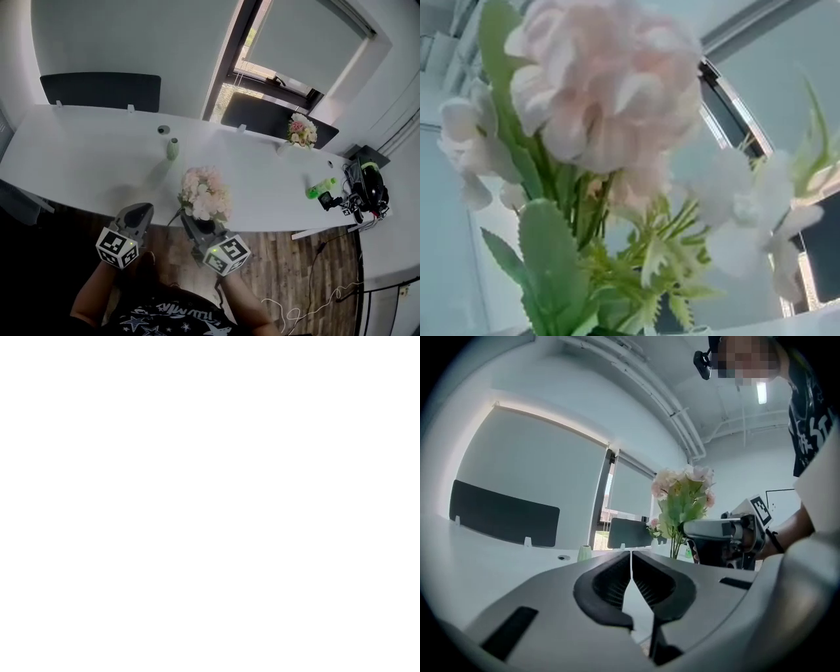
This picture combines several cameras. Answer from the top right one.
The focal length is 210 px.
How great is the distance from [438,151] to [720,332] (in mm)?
1750

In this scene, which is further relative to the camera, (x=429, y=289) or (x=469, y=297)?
(x=469, y=297)

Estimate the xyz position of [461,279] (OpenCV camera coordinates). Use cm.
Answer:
(-88.9, 56.8, 78.4)

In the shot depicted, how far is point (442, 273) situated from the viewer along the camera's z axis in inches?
28.51

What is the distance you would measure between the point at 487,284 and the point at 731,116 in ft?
4.73

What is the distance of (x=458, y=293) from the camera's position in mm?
731

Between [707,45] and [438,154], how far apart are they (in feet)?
5.30

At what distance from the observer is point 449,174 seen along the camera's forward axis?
1.06 m

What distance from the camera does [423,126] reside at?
3.505 ft

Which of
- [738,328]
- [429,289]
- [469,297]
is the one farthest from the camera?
[469,297]

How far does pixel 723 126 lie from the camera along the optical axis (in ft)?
2.79

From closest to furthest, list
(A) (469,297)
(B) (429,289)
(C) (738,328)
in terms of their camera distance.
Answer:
(C) (738,328) < (B) (429,289) < (A) (469,297)

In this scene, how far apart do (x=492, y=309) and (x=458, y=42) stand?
1974mm

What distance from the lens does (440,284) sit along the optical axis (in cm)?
68.1

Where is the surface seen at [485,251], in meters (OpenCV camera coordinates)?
(-0.837, 0.462, 0.972)

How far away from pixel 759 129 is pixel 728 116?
0.14m

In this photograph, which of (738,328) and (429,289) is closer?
(738,328)

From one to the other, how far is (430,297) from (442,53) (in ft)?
5.96

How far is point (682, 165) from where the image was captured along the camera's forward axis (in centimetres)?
82.9

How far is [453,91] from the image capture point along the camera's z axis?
1.39m

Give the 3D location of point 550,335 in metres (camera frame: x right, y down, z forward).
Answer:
(-0.030, 0.070, 0.067)

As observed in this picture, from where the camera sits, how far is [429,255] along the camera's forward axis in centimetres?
71.6
